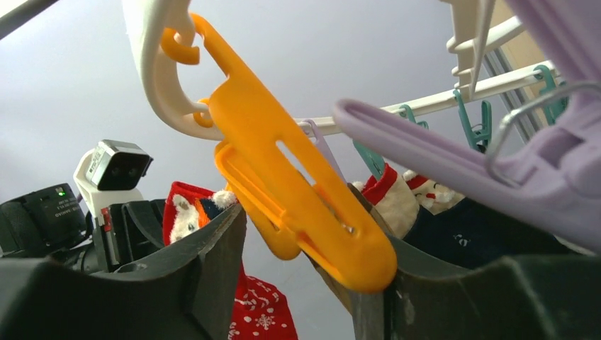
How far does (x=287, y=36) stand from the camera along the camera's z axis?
60.8 cm

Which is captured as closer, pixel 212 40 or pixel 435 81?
pixel 212 40

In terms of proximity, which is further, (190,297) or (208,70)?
(208,70)

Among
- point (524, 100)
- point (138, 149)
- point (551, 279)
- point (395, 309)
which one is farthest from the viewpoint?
point (524, 100)

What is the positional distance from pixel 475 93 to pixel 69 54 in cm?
71.3

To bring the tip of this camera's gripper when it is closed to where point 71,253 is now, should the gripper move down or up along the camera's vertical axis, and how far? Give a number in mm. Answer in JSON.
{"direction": "down", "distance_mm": 57}

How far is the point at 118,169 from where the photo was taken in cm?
27.2

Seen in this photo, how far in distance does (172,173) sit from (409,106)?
489 millimetres

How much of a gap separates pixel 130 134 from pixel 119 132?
2.2cm

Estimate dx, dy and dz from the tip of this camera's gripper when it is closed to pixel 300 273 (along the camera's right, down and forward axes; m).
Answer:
(0.012, 0.196, 0.511)

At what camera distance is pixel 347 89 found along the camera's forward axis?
61.0cm

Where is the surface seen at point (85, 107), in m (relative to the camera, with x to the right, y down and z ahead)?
(-0.424, -0.134, 0.610)

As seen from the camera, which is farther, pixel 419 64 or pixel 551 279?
pixel 419 64

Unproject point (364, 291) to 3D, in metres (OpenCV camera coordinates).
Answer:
(0.017, 0.029, 0.076)

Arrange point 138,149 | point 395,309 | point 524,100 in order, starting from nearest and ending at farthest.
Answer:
point 395,309, point 138,149, point 524,100

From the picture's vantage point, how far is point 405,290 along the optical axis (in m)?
0.064

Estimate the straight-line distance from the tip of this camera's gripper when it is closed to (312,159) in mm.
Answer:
74

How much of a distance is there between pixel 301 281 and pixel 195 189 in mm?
508

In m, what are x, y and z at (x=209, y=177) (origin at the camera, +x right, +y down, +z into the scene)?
(-0.177, 0.007, 0.623)

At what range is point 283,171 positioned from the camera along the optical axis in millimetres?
78

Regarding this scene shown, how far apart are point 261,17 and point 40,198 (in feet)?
1.629

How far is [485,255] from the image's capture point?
1.007 ft

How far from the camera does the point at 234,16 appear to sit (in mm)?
606

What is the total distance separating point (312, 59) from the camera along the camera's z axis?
0.609m

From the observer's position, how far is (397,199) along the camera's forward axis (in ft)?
0.971

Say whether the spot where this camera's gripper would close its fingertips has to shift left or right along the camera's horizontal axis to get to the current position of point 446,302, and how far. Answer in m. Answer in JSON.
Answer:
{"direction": "right", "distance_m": 0.027}

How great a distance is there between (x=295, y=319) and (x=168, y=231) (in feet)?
1.741
